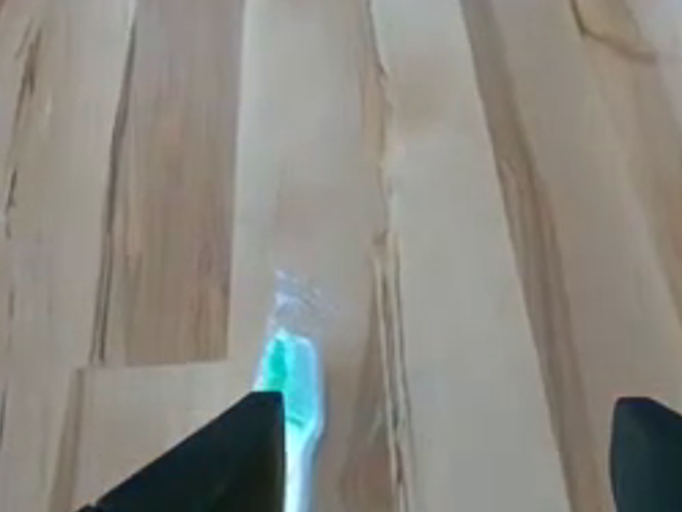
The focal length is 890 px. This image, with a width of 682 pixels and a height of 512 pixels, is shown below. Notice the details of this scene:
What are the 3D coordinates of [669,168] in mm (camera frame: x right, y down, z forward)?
(111, -29, 297)

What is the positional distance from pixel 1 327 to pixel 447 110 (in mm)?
166

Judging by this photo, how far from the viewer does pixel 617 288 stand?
264 millimetres

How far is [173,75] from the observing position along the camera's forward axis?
33.9cm

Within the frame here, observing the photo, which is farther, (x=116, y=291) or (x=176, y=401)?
(x=116, y=291)

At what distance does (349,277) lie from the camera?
271mm

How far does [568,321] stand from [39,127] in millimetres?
196

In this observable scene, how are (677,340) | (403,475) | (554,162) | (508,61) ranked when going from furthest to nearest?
1. (508,61)
2. (554,162)
3. (677,340)
4. (403,475)

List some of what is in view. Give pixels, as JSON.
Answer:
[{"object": "wrapped green toothbrush", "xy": [297, 491]}]

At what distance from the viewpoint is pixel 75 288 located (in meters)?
0.27

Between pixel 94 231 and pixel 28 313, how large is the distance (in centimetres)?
3.6

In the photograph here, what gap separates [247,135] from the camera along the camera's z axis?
316 millimetres

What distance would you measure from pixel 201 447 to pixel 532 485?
6.06 inches

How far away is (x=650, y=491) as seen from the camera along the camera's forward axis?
0.304 feet

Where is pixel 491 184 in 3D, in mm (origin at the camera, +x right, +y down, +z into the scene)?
(50, -23, 295)

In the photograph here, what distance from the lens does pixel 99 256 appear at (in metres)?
0.28

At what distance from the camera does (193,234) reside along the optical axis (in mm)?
286

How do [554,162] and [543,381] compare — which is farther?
[554,162]
